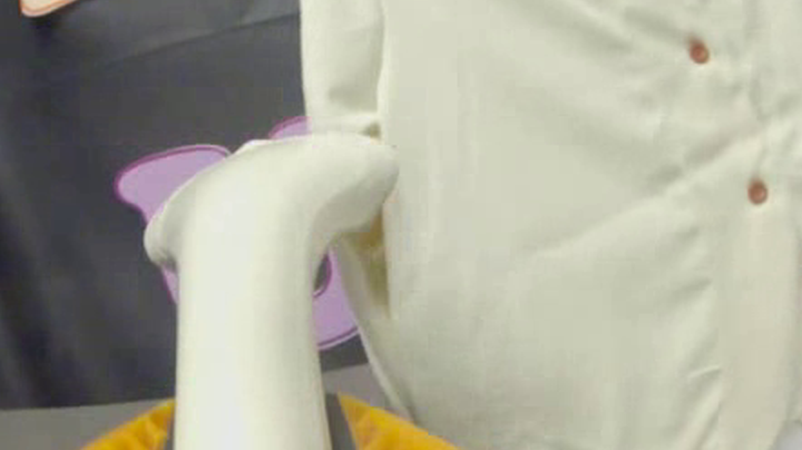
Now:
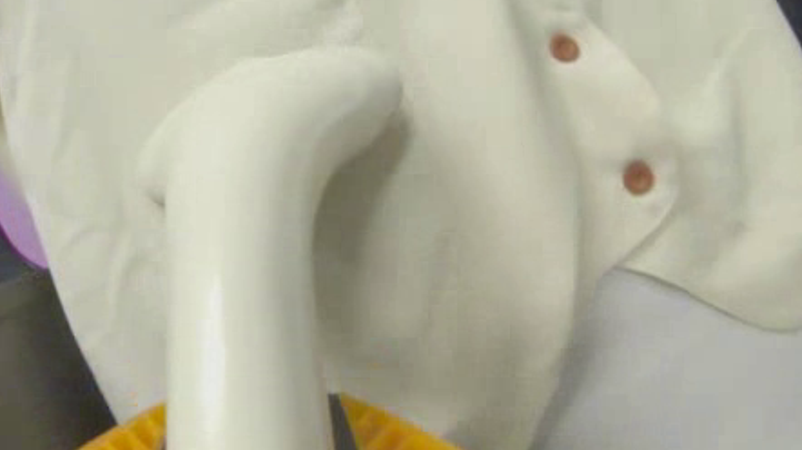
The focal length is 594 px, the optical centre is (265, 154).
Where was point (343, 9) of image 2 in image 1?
[699, 238]
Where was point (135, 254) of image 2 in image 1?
[515, 427]
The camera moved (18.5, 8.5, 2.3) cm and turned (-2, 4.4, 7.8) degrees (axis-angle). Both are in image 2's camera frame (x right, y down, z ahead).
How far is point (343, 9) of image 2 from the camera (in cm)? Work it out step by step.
Same point in image 1: (699, 238)
Lens distortion: too large to triangulate
Depth by eye ≈ 25.4 cm
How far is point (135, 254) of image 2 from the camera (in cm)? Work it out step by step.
Same point in image 1: (515, 427)
Lens distortion: too large to triangulate
Depth by eye ≈ 24.9 cm
